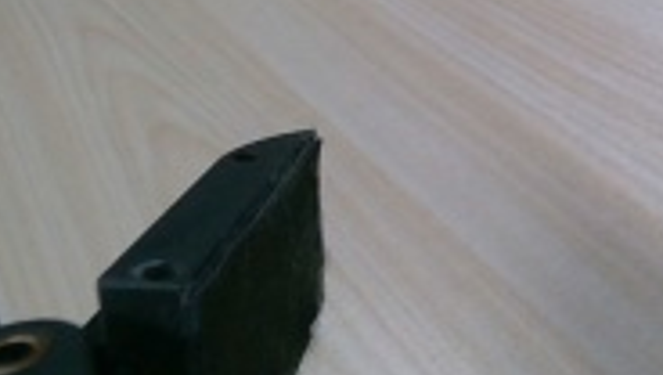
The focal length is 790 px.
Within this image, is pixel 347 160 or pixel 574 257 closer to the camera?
pixel 574 257

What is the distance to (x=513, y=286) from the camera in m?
0.152

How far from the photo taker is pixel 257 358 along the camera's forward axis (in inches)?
3.30

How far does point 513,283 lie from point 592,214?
2.1cm

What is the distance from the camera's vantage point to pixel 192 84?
10.02 inches

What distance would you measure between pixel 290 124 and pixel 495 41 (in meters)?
0.062

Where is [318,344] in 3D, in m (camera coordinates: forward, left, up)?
(0.177, 0.002, -0.034)

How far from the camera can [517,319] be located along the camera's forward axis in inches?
5.85

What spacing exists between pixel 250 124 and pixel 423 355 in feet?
0.310

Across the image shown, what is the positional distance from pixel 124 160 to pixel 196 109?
2.9cm

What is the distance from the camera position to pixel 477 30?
18.8 centimetres

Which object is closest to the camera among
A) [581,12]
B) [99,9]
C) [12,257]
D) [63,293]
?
[581,12]

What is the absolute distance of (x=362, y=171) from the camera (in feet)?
0.630

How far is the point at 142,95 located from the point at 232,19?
0.039 meters

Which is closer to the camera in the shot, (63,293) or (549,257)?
(549,257)

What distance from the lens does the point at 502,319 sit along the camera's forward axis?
15.1 centimetres

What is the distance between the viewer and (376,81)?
0.203 m

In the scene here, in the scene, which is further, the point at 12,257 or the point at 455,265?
the point at 12,257

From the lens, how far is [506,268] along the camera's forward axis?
0.508ft

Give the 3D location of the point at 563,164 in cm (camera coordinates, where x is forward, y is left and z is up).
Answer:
(15.6, -4.8, 0.5)

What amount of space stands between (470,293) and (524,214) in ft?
0.063

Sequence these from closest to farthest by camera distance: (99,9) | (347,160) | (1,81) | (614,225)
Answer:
(614,225)
(347,160)
(99,9)
(1,81)

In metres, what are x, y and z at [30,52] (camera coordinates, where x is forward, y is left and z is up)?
(0.335, 0.115, 0.054)
